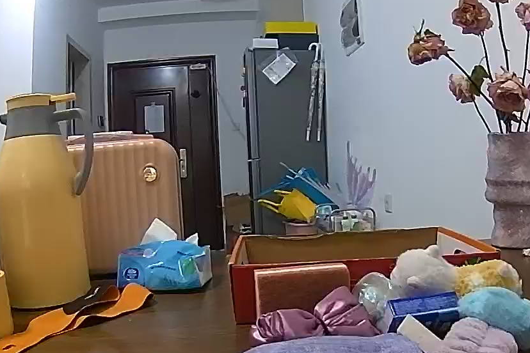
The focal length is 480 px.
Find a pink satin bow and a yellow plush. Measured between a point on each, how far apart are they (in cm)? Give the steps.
Pink satin bow: at (316, 320), depth ≈ 44.5 cm
Yellow plush: at (489, 274), depth ≈ 44.4 cm
Gap in the image plane ≈ 17.9 cm
Depth gap = 44.5 - 44.4 = 0.1 cm
Straight-line distance = √(gap in the image plane² + depth gap²) = √(17.9² + 0.1²) = 17.9 cm
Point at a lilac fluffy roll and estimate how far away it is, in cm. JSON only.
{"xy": [482, 344], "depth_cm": 36.5}
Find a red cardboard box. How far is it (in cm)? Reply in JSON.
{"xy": [281, 248], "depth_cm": 76.4}
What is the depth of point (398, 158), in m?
2.130
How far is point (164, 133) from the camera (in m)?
4.912
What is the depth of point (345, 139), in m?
2.959
